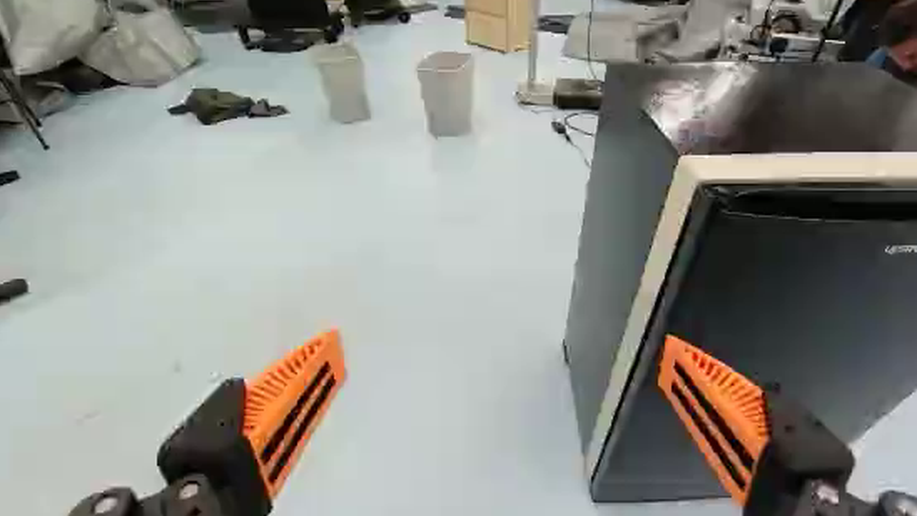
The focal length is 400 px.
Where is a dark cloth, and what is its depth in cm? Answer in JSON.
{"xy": [224, 106], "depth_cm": 236.7}
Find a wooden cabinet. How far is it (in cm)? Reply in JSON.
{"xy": [498, 10], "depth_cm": 323.5}
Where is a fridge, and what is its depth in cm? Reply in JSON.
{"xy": [859, 324], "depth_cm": 47.5}
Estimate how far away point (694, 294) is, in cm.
43.8
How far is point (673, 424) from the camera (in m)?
0.635
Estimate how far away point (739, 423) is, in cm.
12.4
